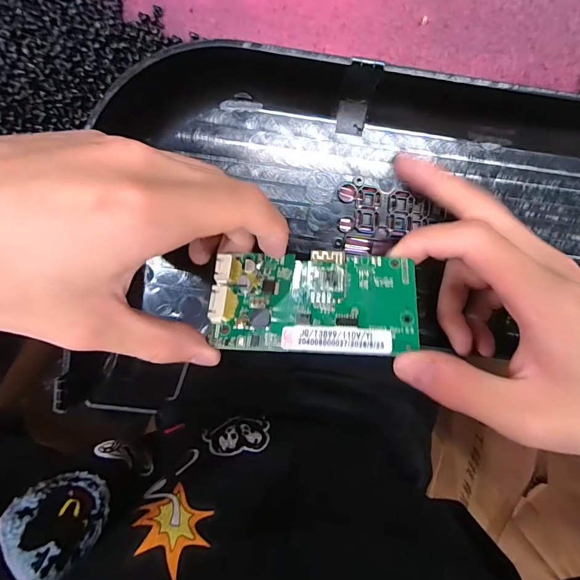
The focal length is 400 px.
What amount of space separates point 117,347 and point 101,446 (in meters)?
0.20

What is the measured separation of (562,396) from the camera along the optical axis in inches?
6.01

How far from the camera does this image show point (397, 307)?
0.594ft

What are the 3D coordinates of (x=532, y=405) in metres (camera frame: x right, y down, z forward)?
(0.099, 0.047, 0.157)

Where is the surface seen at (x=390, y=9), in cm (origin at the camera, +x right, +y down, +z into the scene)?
(5.5, -15.4, 20.2)

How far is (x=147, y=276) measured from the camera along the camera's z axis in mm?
232

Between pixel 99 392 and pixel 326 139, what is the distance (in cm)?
18.7

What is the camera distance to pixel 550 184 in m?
0.21

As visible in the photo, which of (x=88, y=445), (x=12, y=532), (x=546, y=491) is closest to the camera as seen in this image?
(x=12, y=532)

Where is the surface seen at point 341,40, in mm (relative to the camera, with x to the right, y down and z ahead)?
(29, -137, 207)

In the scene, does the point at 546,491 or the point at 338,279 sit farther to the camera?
the point at 546,491

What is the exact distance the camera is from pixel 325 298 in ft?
0.61

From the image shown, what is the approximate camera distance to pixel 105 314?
15.2 cm

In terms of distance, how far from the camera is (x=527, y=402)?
0.516 feet

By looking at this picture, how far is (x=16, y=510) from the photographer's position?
24.7 centimetres

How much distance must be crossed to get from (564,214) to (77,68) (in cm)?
27.9

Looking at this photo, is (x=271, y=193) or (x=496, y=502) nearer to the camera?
(x=271, y=193)

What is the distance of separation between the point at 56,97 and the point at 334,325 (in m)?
0.18

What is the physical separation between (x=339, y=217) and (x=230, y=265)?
72mm

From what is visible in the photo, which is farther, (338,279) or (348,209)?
(348,209)

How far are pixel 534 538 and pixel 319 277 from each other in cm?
53.7

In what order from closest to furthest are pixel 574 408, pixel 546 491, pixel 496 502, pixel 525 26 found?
pixel 574 408 → pixel 525 26 → pixel 546 491 → pixel 496 502

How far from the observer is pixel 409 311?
0.18 meters
